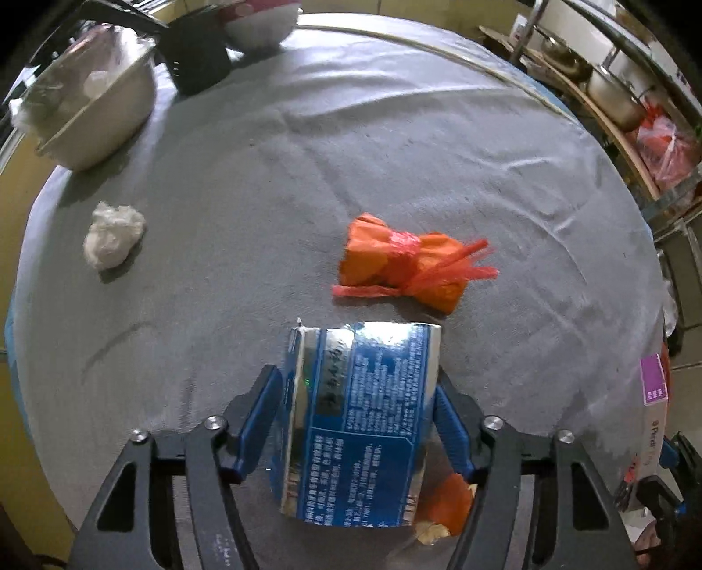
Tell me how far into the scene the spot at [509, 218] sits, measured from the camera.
16.7 cm
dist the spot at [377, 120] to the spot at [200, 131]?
15.7 cm
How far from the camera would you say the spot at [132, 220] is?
13.7 cm
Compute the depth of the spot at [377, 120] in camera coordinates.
18.4 cm
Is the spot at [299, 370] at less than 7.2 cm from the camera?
no
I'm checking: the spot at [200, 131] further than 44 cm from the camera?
no
